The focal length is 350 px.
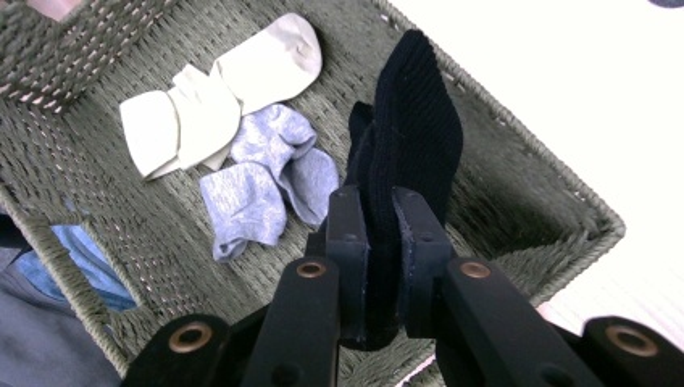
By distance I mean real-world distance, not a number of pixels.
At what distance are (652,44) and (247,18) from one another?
34.8 centimetres

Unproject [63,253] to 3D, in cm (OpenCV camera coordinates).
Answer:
(-17.9, 3.9, 22.4)

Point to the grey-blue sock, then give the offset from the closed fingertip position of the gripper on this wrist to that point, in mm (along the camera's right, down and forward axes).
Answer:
(266, 183), offset (-69, -15, 171)

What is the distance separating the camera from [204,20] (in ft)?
1.11

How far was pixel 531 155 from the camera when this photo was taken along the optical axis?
184 millimetres

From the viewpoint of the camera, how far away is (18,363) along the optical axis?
1.031 ft

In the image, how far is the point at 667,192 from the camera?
275 millimetres

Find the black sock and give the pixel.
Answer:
(412, 137)

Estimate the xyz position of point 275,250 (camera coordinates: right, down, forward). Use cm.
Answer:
(-5.9, 5.1, 31.2)

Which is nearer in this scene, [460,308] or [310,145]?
[460,308]

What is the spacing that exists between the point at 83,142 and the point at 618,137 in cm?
49.1

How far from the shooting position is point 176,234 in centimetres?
32.7

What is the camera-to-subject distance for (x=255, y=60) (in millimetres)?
318

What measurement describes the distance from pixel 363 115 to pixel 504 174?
11.8 cm

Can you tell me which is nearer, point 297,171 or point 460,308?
point 460,308

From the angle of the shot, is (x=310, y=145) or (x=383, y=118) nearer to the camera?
(x=383, y=118)

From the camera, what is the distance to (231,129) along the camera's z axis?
304mm

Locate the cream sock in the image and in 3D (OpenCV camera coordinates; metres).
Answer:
(218, 89), at (-0.111, -0.094, 0.316)

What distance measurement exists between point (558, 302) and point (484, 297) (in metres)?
0.27

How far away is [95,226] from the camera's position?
0.901 feet
